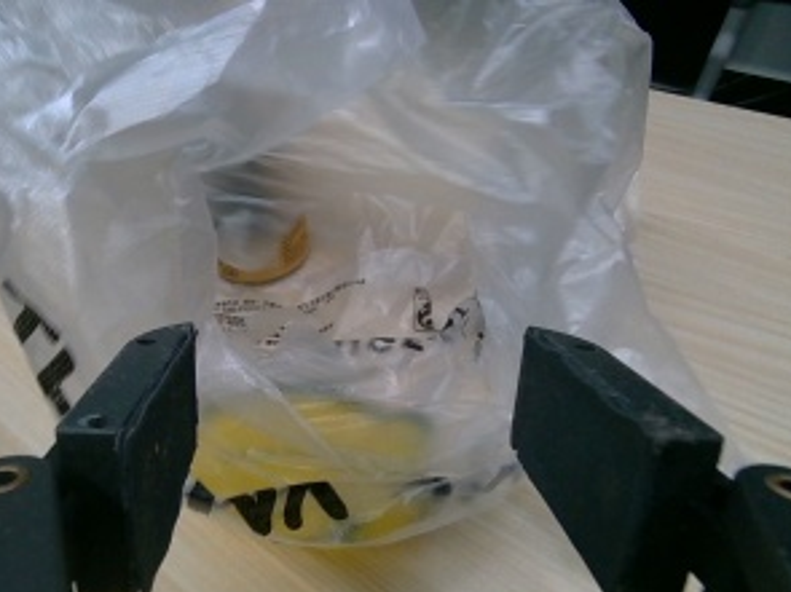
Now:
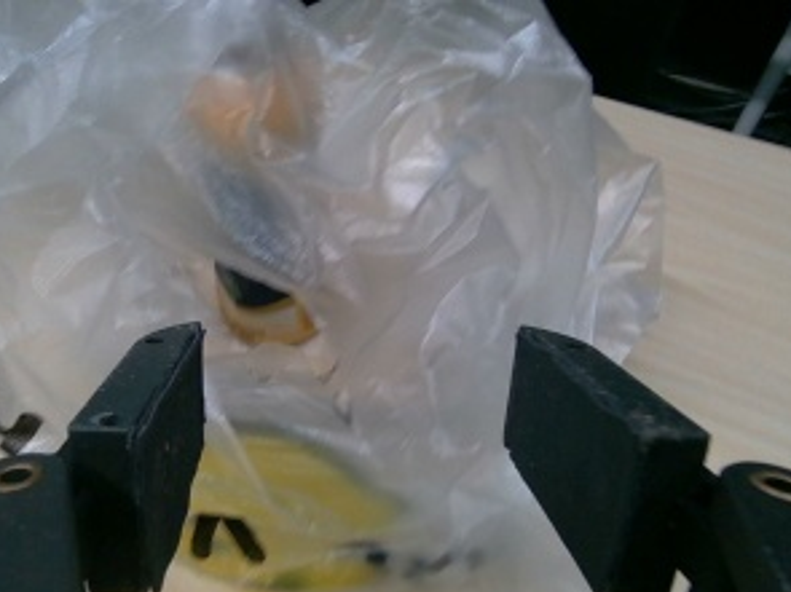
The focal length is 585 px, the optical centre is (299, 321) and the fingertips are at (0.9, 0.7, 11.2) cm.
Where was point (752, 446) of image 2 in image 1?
[728, 350]
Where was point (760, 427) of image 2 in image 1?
[736, 335]
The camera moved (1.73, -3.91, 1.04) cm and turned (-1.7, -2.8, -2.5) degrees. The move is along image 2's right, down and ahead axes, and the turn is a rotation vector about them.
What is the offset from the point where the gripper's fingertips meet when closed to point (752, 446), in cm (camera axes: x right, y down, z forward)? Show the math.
Match in image 1: (728, 350)
Lens distortion: small
Without the rotation = (728, 350) rotated by (1.7, 2.8, 2.5) degrees = (772, 353)
Parallax in y = 353 - 446 = -93 px
Pixels from centre = 353 - 321 = 32 px
Depth = (focal length * move down - pixels from centre * move ahead) / parallax = (585 * (-3.91) - 32 * 1.04) / (-93) = (-2287.35 - 33.28) / (-93) = -2320.63 / (-93) = 25.0 cm
Right of the camera ≈ 19.6 cm
Down from the camera ≈ 5.4 cm
From the fingertips = (right, down, depth) - fingertips = (19.6, 5.4, 25.0) - (0.9, 0.7, 11.2) = (18.7, 4.7, 13.8) cm
Between the fingers? no
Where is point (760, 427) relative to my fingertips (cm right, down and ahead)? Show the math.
Match in image 1: (736, 335)
Lens distortion: small
Without the rotation = (736, 335) rotated by (1.7, 2.8, 2.5) degrees = (781, 338)
Parallax in y = 338 - 427 = -89 px
Pixels from centre = 338 - 321 = 17 px
Depth = (focal length * move down - pixels from centre * move ahead) / parallax = (585 * (-3.91) - 17 * 1.04) / (-89) = (-2287.35 - 17.68) / (-89) = -2305.03 / (-89) = 25.9 cm
Right of the camera ≈ 20.6 cm
Down from the camera ≈ 4.8 cm
From the fingertips = (right, down, depth) - fingertips = (20.6, 4.8, 25.9) - (0.9, 0.7, 11.2) = (19.7, 4.1, 14.7) cm
Between the fingers? no
